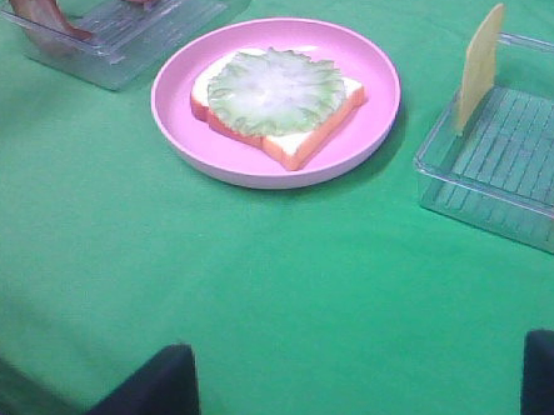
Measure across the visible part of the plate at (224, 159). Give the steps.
Physical size ≈ 20.0 cm
Opposite edges: (151, 103), (398, 103)
Size in pixels = 398 − 151 = 247 px
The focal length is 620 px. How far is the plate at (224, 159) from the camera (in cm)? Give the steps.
Depth = focal length × physical size ÷ size in pixels = 620 × 20.0 ÷ 247 = 50.2 cm
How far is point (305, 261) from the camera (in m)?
0.44
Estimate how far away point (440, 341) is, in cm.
39.6
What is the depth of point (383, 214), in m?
0.47
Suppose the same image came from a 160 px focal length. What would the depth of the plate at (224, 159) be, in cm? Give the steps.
Depth = focal length × physical size ÷ size in pixels = 160 × 20.0 ÷ 247 = 13.0 cm
